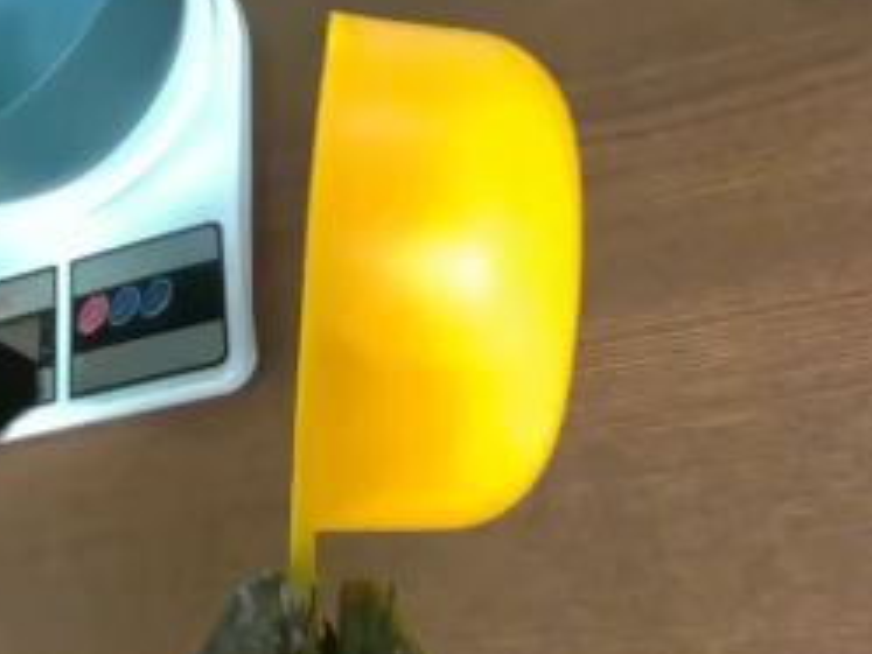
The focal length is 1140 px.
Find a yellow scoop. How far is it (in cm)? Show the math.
Position in the image: (450, 204)
Edges: (306, 299), (576, 316)
Size in the image = √((576 − 306)² + (316 − 299)²) = 271 px
Physical size ≈ 2.5 cm
Depth = focal length × physical size / size in the image = 1140 × 2.5 / 271 = 10.5 cm
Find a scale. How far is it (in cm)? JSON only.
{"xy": [99, 267], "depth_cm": 43.8}
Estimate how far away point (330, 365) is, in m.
0.10
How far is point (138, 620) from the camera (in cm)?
38.5
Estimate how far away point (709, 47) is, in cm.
39.3
